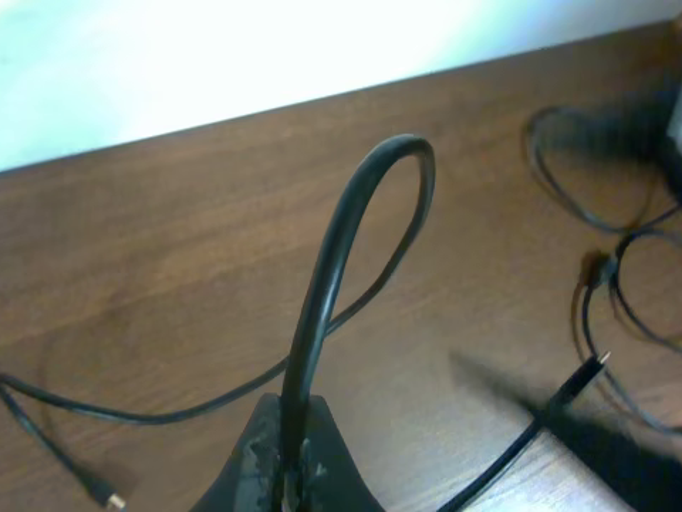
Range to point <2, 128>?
approximately 33 centimetres
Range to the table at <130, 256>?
approximately 39 centimetres
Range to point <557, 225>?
approximately 54 centimetres
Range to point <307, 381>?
approximately 9 centimetres
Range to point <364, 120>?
approximately 51 centimetres
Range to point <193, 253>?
approximately 41 centimetres
